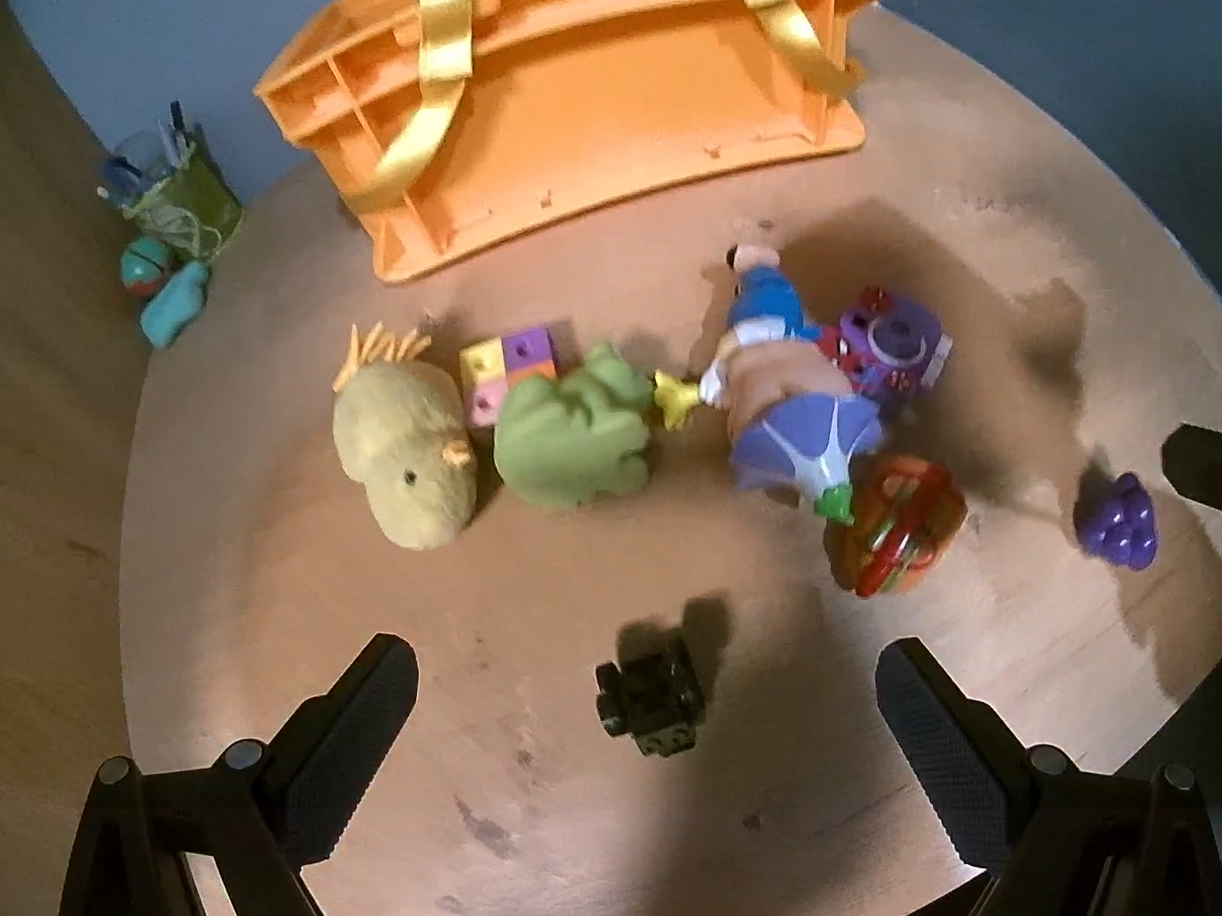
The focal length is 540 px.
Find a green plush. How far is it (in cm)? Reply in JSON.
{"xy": [572, 436], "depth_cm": 16.4}
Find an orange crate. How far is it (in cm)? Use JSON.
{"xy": [626, 69], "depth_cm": 20.7}
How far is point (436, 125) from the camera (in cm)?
18.3
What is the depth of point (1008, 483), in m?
0.18
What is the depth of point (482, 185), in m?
0.25
